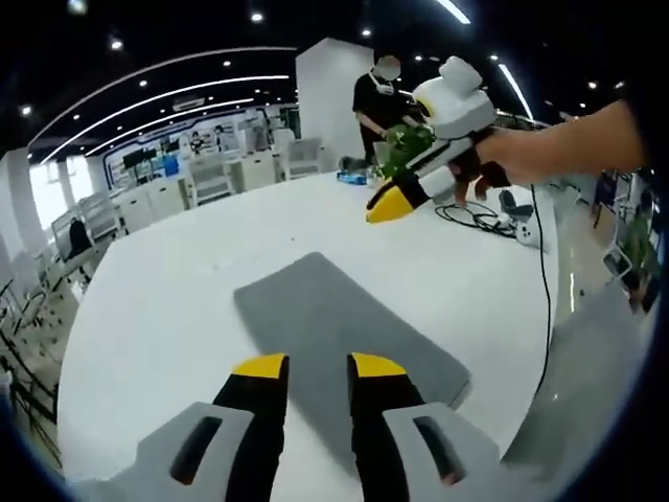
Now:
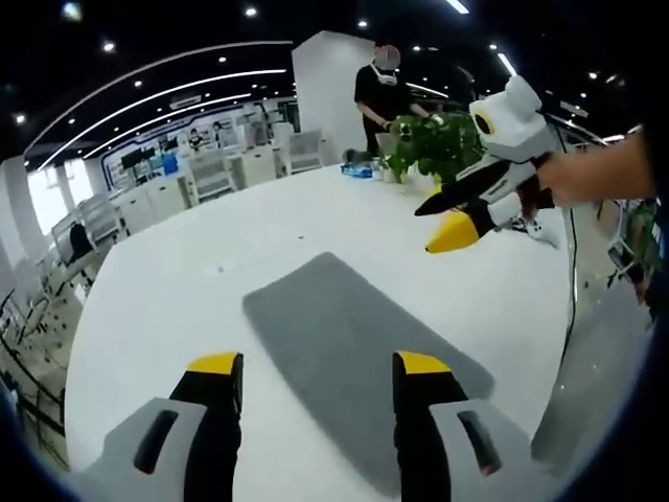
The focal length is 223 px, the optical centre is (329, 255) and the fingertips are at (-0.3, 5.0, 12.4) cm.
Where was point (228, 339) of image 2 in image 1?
[220, 334]
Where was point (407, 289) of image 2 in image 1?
[390, 287]
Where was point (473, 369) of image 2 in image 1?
[450, 366]
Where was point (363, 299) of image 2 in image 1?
[346, 297]
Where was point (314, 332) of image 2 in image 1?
[298, 325]
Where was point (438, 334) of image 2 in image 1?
[418, 330]
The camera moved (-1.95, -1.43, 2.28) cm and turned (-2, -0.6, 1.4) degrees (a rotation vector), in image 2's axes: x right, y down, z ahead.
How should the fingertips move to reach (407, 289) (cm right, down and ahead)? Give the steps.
In image 1: (390, 287)
Lens distortion: too large to triangulate
Depth ≈ 35.6 cm
Right of the camera ≈ 13.1 cm
Down from the camera ≈ 5.7 cm
From the fingertips = (right, down, depth) - fingertips = (13.1, 5.7, 35.6) - (-0.3, 5.0, 12.4) = (13.4, 0.7, 23.2) cm
Between the fingers? no
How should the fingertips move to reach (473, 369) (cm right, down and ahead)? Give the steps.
In image 1: (450, 366)
Lens distortion: too large to triangulate
Depth ≈ 21.7 cm
Right of the camera ≈ 18.8 cm
Down from the camera ≈ 15.0 cm
From the fingertips = (right, down, depth) - fingertips = (18.8, 15.0, 21.7) - (-0.3, 5.0, 12.4) = (19.1, 10.0, 9.3) cm
Between the fingers? no
